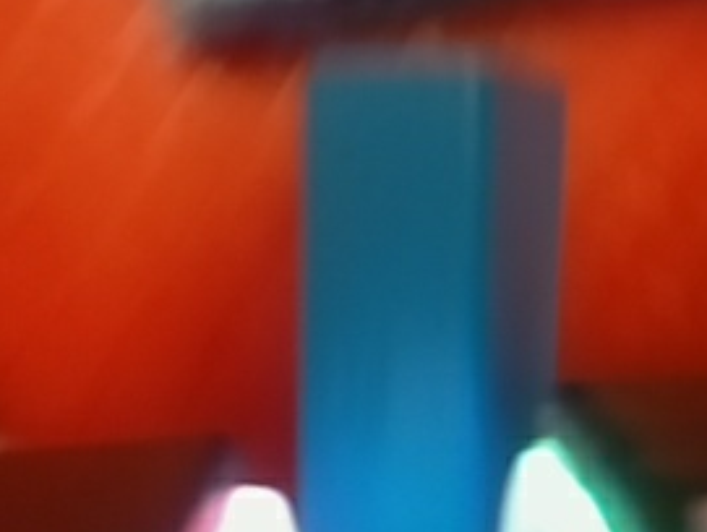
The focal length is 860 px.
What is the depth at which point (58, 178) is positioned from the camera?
0.091m

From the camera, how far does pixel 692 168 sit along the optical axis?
9.6cm

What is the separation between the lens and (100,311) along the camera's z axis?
9.3cm

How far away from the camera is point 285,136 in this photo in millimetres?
91

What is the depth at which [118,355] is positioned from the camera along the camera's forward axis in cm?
9.4

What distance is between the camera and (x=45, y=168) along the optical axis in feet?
0.299

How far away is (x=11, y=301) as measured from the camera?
0.304 feet
